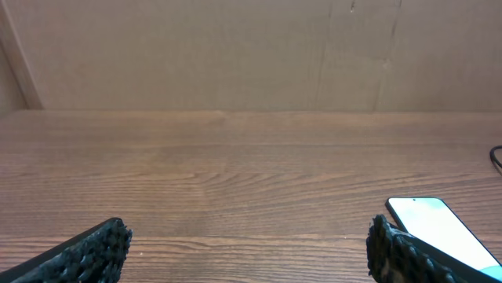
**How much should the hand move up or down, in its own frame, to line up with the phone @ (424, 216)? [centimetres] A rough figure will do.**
Move 15 cm down.

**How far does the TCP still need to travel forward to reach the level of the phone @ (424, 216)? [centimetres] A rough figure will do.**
That'd be 18 cm.

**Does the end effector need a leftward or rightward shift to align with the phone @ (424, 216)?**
Right.

